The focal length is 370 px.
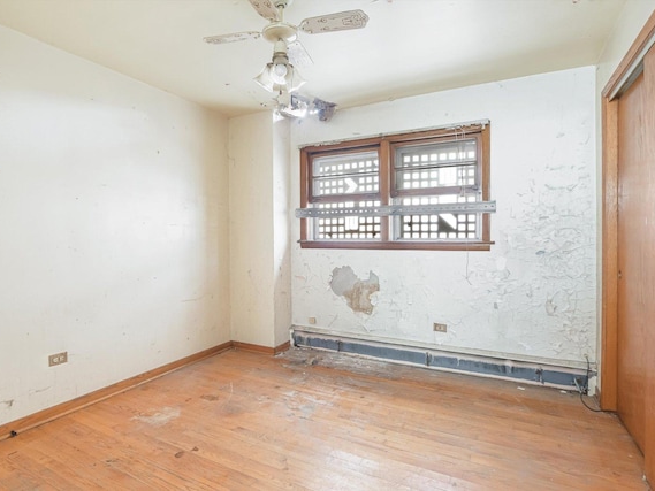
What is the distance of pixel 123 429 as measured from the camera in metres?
2.40

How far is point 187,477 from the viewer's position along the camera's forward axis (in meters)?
1.93

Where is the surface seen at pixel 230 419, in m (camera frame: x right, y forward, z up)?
(-0.68, 2.56, -1.22)

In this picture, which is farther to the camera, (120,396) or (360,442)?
(120,396)

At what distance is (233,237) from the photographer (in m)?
4.21

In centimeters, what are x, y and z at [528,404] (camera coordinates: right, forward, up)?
(152, 283, -120)

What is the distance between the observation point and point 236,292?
4.19 meters

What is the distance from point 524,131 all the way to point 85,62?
11.8ft

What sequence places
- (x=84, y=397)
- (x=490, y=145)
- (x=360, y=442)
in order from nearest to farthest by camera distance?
(x=360, y=442) < (x=84, y=397) < (x=490, y=145)

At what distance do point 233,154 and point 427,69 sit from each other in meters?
2.26

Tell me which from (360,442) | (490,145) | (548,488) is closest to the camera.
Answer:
(548,488)

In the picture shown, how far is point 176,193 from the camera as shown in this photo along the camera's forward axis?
140 inches

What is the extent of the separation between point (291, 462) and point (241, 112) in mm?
3405

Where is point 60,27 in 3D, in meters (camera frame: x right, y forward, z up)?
(-1.72, 2.30, 1.41)

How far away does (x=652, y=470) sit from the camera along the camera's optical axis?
1833 mm

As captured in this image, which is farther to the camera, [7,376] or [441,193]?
[441,193]

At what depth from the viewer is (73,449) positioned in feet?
7.15

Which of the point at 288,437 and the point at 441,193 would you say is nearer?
the point at 288,437

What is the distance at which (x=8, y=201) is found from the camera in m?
2.31

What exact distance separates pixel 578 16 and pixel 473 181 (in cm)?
141

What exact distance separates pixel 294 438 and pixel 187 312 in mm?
1894

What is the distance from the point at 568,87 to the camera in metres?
3.05

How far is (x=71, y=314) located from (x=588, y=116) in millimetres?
4271
